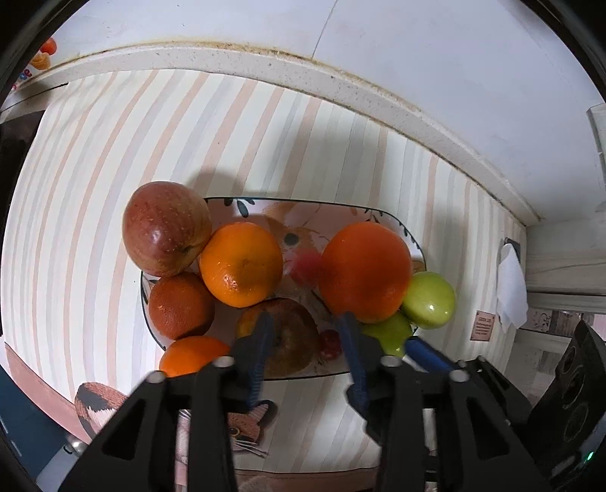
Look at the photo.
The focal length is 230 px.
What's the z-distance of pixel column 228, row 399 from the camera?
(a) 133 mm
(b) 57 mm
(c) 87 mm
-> (b)
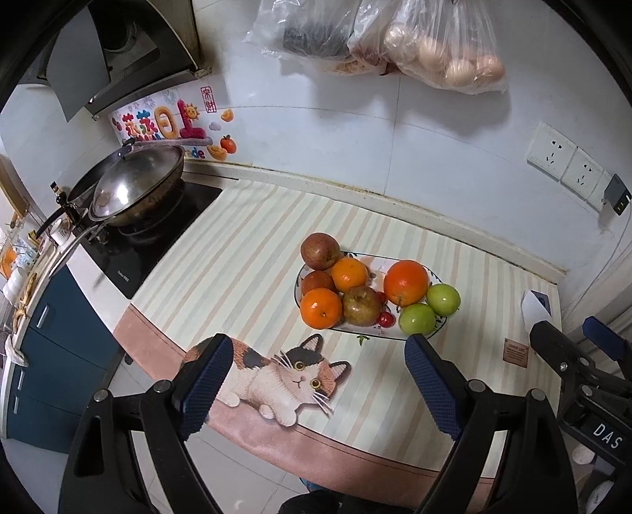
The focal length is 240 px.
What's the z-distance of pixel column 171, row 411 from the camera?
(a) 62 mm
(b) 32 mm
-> (a)
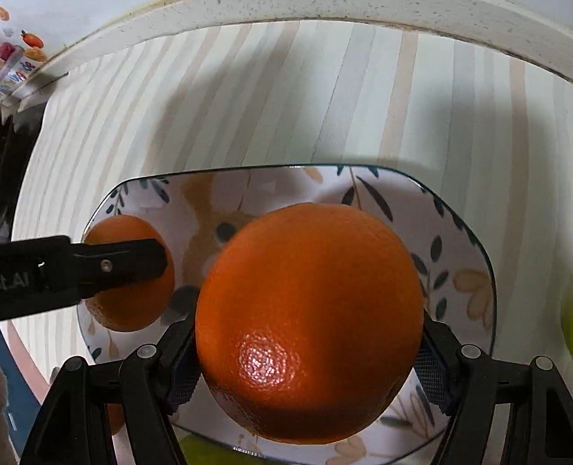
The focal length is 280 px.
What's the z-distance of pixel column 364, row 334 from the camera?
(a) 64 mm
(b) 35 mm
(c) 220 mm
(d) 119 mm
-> (a)
